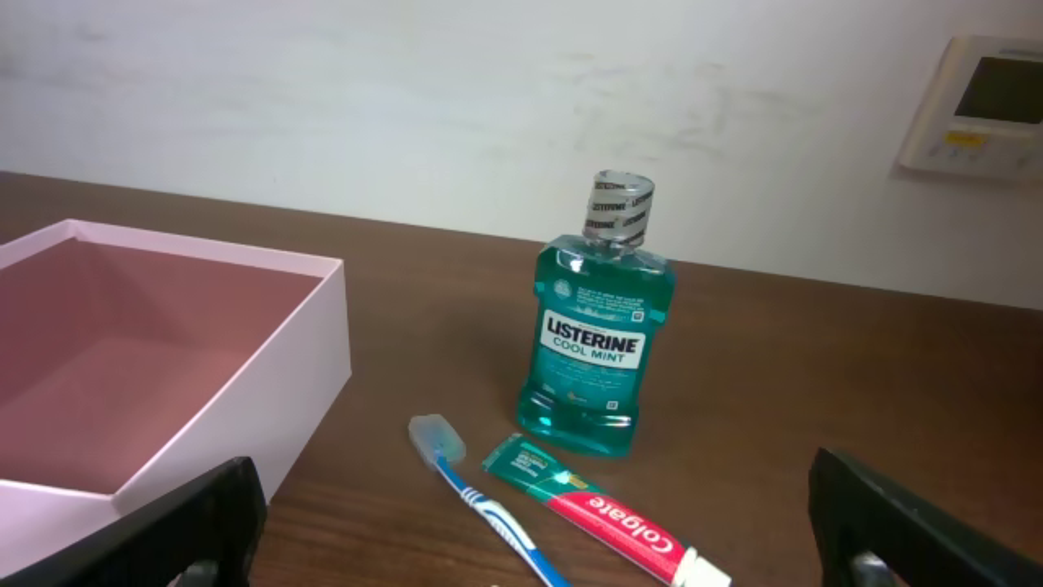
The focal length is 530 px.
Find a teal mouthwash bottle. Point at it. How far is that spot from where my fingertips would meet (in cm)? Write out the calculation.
Where the fingertips would meet: pixel (515, 485), depth ~ 9.5 cm
Teal mouthwash bottle: pixel (603, 279), depth ~ 27.7 cm
Ahead = object depth - fingertip depth = 27.7 - 9.5 = 18.2 cm
Right of the fingertips ~ 4.6 cm
Down from the fingertips ~ -4.1 cm
Straight-line distance = sqrt(ahead**2 + right**2 + down**2) = sqrt(18.2**2 + 4.6**2 + (-4.1)**2) = 19.2 cm
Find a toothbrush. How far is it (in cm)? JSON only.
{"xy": [432, 434], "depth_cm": 32.8}
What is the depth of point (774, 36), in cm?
50.9
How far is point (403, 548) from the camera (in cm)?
26.9
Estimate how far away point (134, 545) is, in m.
0.064
